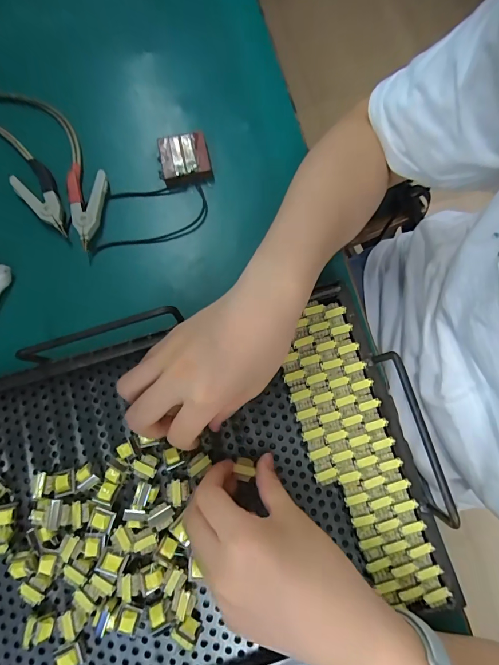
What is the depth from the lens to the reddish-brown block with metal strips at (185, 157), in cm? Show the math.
Edge pixels: (174, 135), (185, 188)
Actual size across the line of sight ~ 5.5 cm
Apparent size = sqrt((185 - 174)**2 + (188 - 135)**2) = 54 px
Focal length ~ 340 px
Distance from the camera = focal length * actual size / apparent size = 340 * 5.5 / 54 = 34.6 cm
